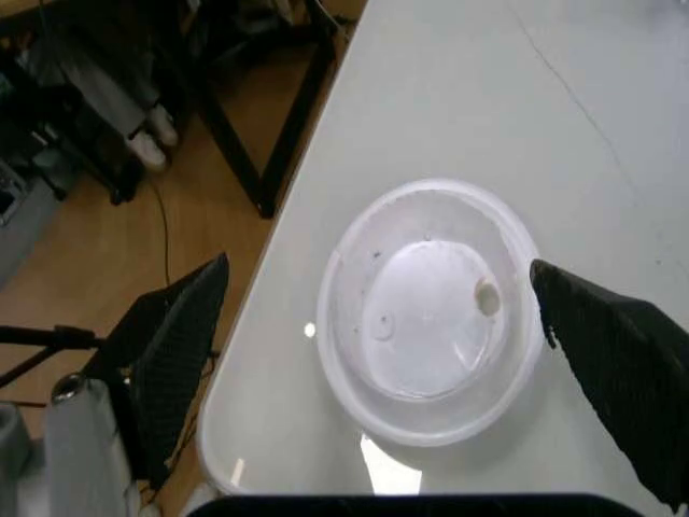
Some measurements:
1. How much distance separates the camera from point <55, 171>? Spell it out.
One hundred eighty-two centimetres
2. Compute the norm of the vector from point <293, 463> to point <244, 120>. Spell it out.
One hundred seventy centimetres
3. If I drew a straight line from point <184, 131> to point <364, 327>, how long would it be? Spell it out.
One hundred ninety-three centimetres
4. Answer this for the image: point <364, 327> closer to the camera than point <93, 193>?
Yes
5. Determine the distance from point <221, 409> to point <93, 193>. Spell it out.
Two hundred twelve centimetres
